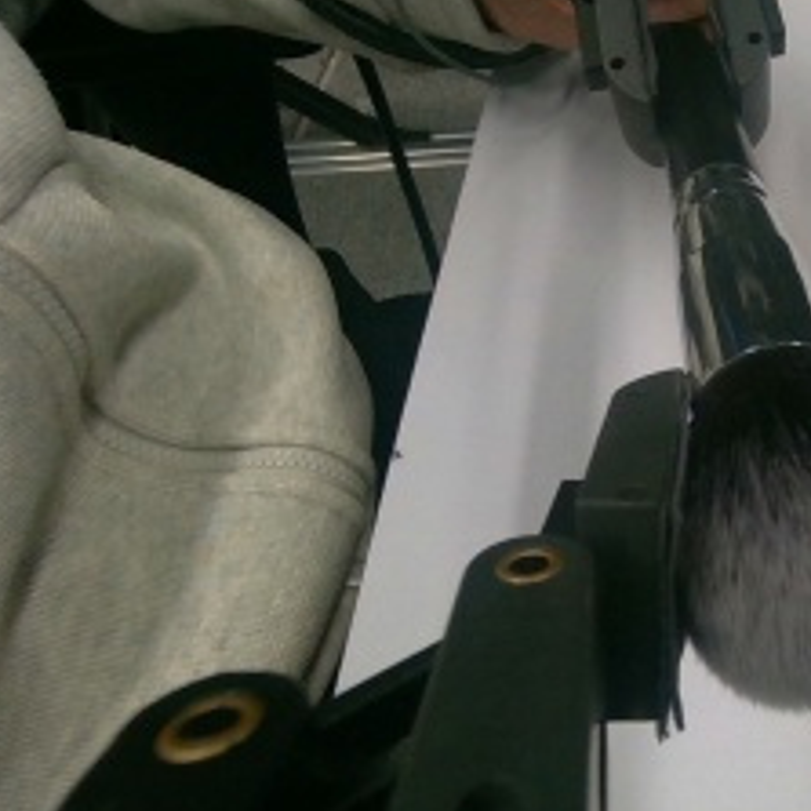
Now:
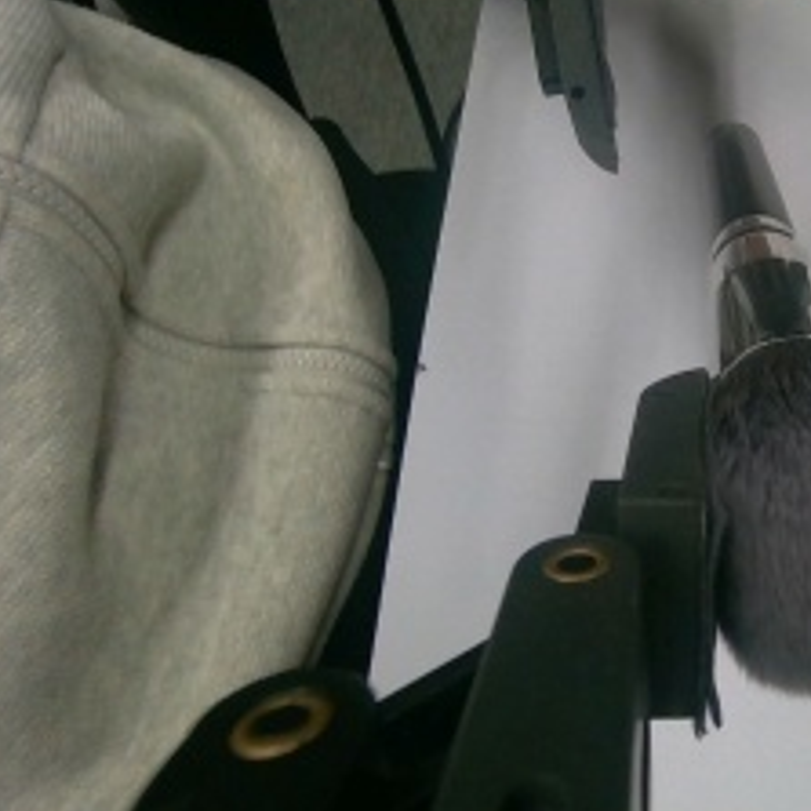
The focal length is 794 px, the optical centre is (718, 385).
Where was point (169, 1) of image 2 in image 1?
[185, 141]
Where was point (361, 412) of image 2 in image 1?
[331, 515]
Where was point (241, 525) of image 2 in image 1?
[183, 639]
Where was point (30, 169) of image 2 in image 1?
out of view
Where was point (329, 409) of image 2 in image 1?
[295, 510]
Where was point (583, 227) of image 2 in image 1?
[572, 310]
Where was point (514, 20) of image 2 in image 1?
[510, 129]
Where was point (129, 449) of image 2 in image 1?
[67, 552]
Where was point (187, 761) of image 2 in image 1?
on the gripper
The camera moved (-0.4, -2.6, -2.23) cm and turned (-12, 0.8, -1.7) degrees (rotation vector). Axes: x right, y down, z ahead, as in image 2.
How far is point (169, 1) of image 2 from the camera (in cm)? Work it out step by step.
In image 1: (185, 141)
Lens distortion: small
With the camera's turn undone = (185, 141) rotated by (12, -0.8, 1.7) degrees = (127, -79)
Disparity in y = -79 - 1 = -80 px
Pixels from centre = -79 - 385 = -464 px
Depth = (focal length * move down - pixels from centre * move ahead) / disparity = (794 * (-2.6) - (-464) * (-2.23)) / (-80) = (-2064.4 - 1034.72) / (-80) = -3099.12 / (-80) = 38.7 cm
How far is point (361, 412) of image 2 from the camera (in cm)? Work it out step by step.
In image 1: (331, 515)
Lens distortion: small
With the camera's turn undone = (331, 515) rotated by (12, -0.8, 1.7) degrees = (320, 336)
Disparity in y = 336 - 412 = -76 px
Pixels from centre = 336 - 385 = -49 px
Depth = (focal length * move down - pixels from centre * move ahead) / disparity = (794 * (-2.6) - (-49) * (-2.23)) / (-76) = (-2064.4 - 109.27) / (-76) = -2173.67 / (-76) = 28.6 cm
